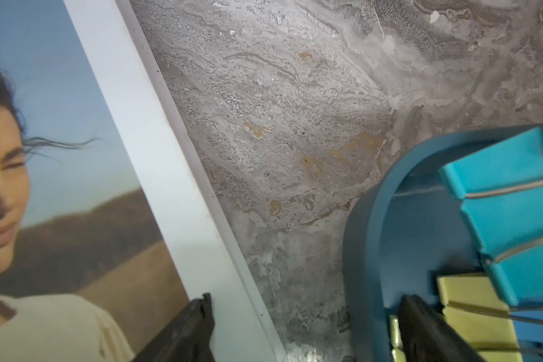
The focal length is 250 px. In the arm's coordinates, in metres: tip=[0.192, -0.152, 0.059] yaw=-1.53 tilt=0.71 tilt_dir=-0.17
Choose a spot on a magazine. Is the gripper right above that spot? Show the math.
Magazine: pixel (95, 238)
Where the gripper would land: (292, 273)
Error right in the picture ≈ -0.079 m
Error up in the picture ≈ 0.021 m
Picture right, in the arm's axes = (cos(yaw), sin(yaw)) = (cos(-1.53), sin(-1.53)) = (0.041, -0.999)
Picture up, in the arm's axes = (-sin(yaw), cos(yaw)) = (0.999, 0.041)
Move = error right × picture right + error up × picture up = -0.079 × (0.041, -0.999) + 0.021 × (0.999, 0.041) = (0.018, 0.080) m
New position = tip + move = (0.192, -0.152) + (0.018, 0.080) = (0.210, -0.072) m
Length of the move = √(0.018² + 0.080²) = 0.082 m
Lined up (within 0.02 m)? 0.082 ≥ 0.02, so no
